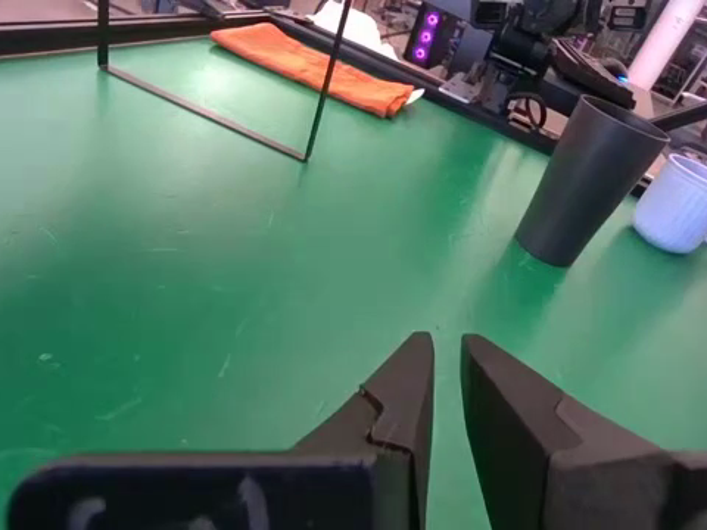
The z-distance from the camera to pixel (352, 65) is 74.4 cm.
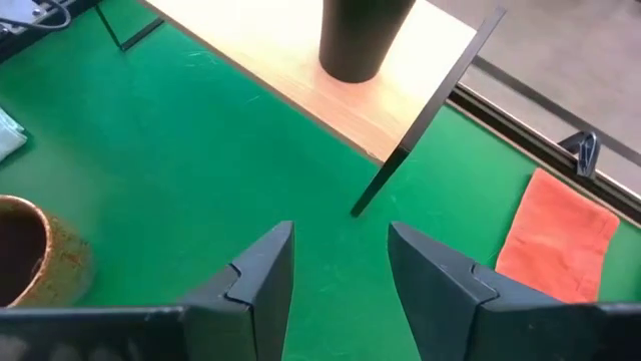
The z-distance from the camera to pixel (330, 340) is 35.5 cm.
